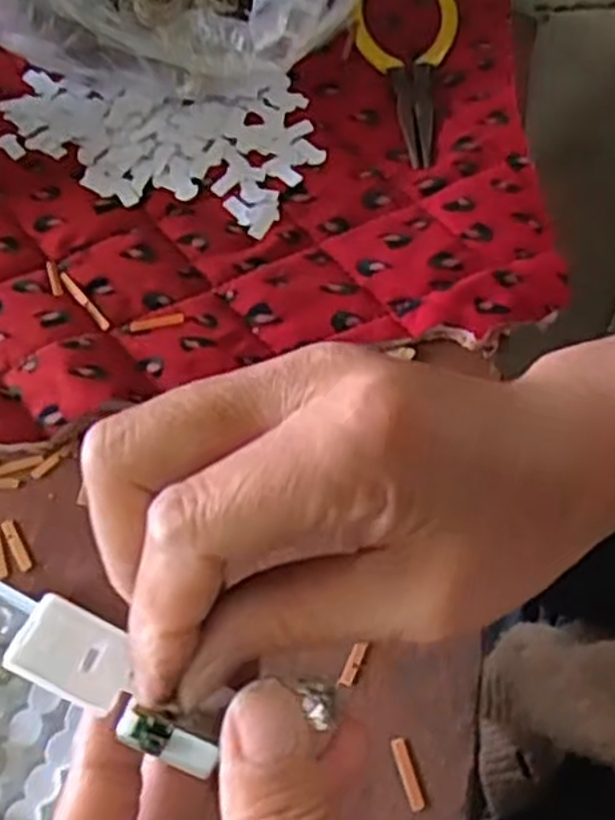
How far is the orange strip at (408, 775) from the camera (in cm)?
28.3
